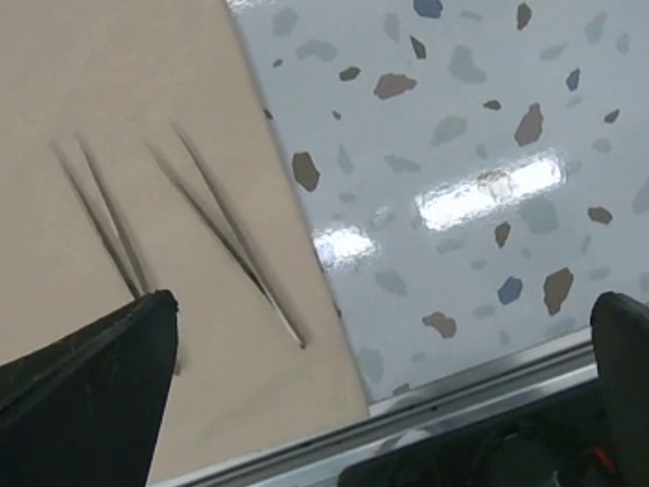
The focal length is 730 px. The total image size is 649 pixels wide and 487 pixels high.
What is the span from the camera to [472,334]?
1.273 feet

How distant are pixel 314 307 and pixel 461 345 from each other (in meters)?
0.083

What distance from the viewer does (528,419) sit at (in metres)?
0.395

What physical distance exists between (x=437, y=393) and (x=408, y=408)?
0.060 feet

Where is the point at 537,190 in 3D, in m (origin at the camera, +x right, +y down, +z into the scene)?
(0.111, -0.027, 0.369)

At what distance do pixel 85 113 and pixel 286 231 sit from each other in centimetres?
11.3

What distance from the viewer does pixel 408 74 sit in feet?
1.170

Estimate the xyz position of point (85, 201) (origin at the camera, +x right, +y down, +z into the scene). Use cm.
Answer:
(-11.8, -2.1, 37.3)

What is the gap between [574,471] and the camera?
0.388m

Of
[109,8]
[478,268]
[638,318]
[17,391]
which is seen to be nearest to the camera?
[17,391]

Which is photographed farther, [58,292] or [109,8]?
[58,292]

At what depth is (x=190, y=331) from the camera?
388 millimetres

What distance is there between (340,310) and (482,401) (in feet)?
0.311

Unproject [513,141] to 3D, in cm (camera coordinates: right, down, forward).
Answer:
(9.7, -5.2, 36.3)

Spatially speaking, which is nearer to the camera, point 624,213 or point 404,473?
point 624,213

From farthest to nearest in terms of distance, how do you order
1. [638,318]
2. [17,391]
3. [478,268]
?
1. [478,268]
2. [638,318]
3. [17,391]

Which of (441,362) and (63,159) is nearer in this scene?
(63,159)

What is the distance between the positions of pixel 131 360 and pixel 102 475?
20 mm

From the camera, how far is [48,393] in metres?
0.098

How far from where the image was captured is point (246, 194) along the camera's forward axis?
370mm

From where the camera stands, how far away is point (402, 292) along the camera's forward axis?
1.257ft

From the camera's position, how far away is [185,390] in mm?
396

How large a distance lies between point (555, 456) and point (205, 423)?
0.619 ft
